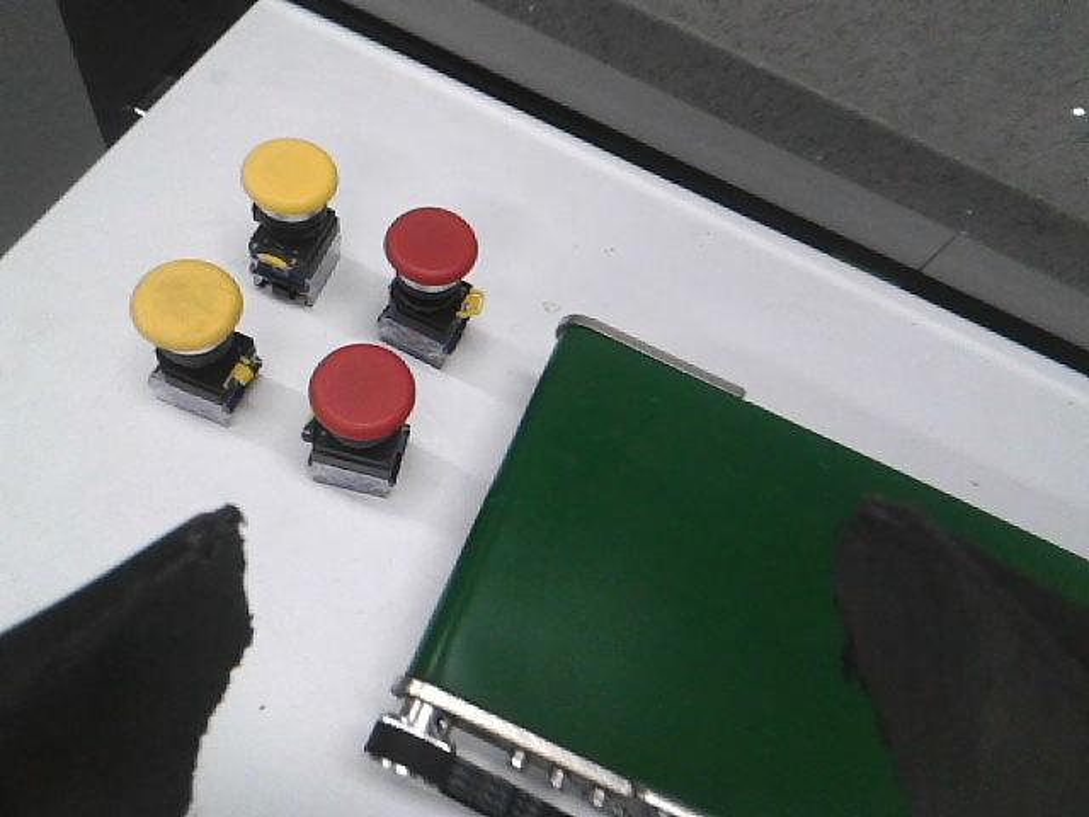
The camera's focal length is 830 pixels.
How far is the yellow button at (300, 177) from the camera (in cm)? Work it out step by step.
Real size ≈ 3.7 cm
Edges: (242, 177), (337, 177)
Apparent size = 337 - 242 = 95 px
Distance = focal length * real size / apparent size = 830 * 3.7 / 95 = 32.3 cm
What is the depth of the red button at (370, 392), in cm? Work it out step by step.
Real size ≈ 3.7 cm
Edges: (310, 392), (414, 392)
Apparent size = 414 - 310 = 104 px
Distance = focal length * real size / apparent size = 830 * 3.7 / 104 = 29.5 cm
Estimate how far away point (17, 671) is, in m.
0.063
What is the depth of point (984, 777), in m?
0.075
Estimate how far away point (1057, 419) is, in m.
0.463
